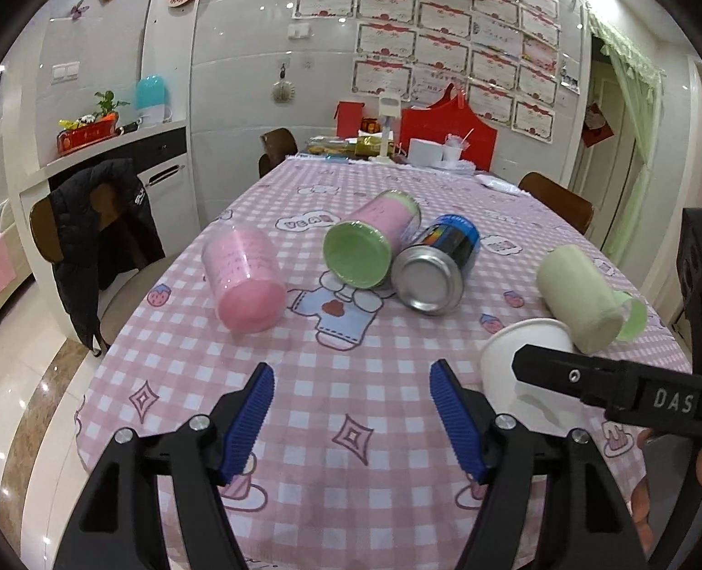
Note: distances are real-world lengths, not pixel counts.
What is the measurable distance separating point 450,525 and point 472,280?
257mm

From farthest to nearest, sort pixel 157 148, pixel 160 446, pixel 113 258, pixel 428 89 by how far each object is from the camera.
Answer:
pixel 428 89, pixel 157 148, pixel 113 258, pixel 160 446

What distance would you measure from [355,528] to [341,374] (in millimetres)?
104

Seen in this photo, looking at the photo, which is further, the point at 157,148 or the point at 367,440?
the point at 157,148

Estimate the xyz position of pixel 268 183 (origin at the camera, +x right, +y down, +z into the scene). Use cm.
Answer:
(-16.4, -20.4, 52.1)

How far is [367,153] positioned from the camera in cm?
85.8

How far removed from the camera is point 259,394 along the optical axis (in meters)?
0.096

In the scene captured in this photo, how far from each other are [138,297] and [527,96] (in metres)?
1.863

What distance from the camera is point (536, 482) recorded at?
0.381ft

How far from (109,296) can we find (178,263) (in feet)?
2.424

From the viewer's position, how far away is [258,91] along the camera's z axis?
1.049 m

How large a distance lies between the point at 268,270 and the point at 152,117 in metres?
1.419

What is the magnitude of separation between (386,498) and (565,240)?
63.4 cm

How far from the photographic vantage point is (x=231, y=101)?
41.96 inches

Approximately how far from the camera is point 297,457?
5.23 inches

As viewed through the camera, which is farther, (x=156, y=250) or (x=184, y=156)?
(x=184, y=156)

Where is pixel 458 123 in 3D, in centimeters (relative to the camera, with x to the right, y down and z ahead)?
(43.6, -66.1, 95.2)

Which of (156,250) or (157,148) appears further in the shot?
(157,148)

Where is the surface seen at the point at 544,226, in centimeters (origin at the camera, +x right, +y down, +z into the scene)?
(45.0, -14.0, 53.4)

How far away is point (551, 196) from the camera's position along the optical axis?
2.746 ft

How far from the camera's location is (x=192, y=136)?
115.2 centimetres

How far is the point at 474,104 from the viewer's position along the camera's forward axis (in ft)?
3.469

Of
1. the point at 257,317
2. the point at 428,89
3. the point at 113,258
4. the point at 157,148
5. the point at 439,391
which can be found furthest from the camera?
the point at 428,89
